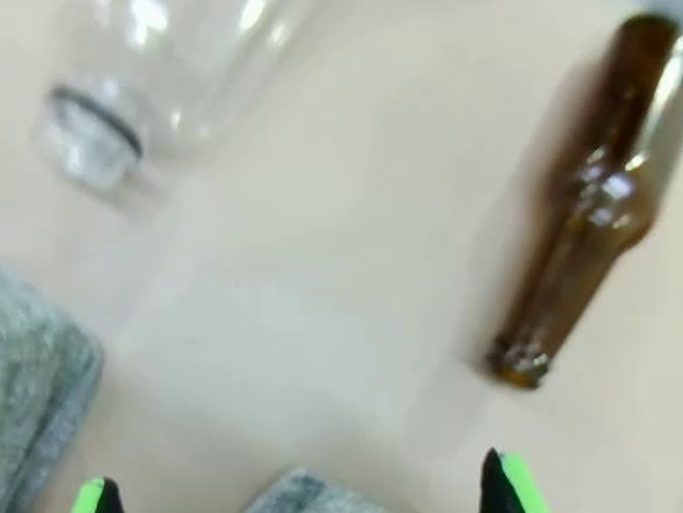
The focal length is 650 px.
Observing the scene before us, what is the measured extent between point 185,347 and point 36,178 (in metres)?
0.095

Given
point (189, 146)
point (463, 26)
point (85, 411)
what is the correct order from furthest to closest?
point (463, 26) → point (189, 146) → point (85, 411)

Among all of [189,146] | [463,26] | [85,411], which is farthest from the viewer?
[463,26]

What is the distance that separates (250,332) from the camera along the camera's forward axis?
0.837 ft

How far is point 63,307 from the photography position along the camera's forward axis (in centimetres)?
24.3

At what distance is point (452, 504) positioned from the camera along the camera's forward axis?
25.8cm

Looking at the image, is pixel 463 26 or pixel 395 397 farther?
pixel 463 26

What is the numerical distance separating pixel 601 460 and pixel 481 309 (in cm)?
9.3

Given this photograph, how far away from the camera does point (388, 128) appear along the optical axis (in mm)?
286

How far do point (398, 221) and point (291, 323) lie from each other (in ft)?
0.209

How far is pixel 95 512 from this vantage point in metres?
0.113

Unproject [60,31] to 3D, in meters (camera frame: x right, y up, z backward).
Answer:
(-0.124, 0.105, -0.265)

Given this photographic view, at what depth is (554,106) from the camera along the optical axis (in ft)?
1.013

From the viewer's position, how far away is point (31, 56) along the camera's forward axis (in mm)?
260

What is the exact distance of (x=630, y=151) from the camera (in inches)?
10.22

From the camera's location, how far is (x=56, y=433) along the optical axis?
0.225 m

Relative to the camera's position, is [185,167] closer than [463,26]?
Yes

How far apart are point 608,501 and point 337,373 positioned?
0.144m

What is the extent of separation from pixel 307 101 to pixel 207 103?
43 mm

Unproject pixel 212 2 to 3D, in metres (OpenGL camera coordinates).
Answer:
(-0.057, 0.118, -0.282)

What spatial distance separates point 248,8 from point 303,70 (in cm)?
4.1

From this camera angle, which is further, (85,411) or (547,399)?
(547,399)

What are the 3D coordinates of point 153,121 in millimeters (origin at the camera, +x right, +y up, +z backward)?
(-78, 58, -264)
